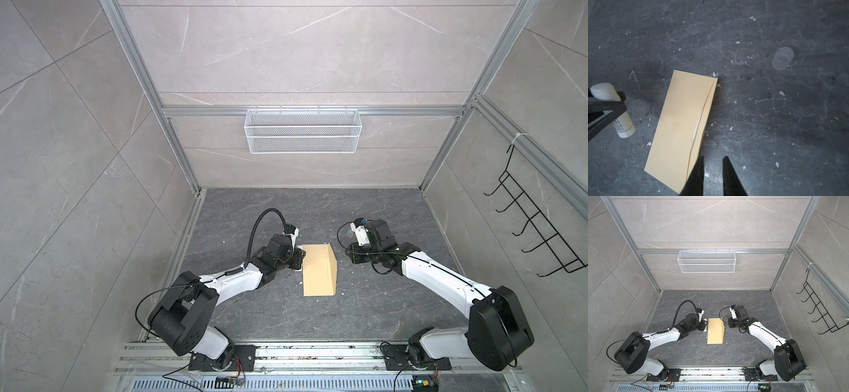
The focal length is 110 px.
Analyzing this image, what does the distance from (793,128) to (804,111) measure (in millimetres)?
30

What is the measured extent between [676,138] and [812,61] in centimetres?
27.5

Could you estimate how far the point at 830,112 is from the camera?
168mm

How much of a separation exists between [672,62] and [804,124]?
28.1cm

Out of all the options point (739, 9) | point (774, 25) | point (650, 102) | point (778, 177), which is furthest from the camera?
point (650, 102)

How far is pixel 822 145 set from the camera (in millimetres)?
165

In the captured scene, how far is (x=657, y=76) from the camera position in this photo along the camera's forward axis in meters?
0.27

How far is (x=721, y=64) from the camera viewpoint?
22.5cm

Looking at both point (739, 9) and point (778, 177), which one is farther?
point (739, 9)

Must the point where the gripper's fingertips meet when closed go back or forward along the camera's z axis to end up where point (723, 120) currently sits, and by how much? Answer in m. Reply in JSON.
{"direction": "forward", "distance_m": 0.112}

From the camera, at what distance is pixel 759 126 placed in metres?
0.19

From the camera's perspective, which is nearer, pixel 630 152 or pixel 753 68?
pixel 753 68

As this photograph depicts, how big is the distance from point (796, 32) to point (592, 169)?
55.7cm

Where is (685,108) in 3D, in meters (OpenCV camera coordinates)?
(-0.070, 0.021, 0.229)

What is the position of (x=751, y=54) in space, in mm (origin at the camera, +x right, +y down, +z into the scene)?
(61, -77, 212)

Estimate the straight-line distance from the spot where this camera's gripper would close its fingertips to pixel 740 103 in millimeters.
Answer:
124

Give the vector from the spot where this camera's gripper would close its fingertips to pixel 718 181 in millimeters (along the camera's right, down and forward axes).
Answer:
(6, 86, 97)

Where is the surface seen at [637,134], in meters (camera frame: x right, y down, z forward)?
(-0.197, 0.081, 0.254)

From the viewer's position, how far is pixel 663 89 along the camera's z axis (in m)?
0.25

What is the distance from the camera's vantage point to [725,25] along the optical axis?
237 millimetres

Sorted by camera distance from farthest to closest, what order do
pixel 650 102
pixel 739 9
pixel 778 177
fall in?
pixel 650 102 → pixel 739 9 → pixel 778 177

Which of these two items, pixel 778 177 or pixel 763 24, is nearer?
pixel 778 177

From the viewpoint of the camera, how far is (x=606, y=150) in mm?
273

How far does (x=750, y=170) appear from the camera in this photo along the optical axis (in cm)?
18.2

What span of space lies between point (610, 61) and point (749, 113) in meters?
0.44

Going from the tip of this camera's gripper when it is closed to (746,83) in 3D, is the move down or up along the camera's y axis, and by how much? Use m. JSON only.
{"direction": "up", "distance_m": 0.075}

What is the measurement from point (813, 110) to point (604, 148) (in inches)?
18.65
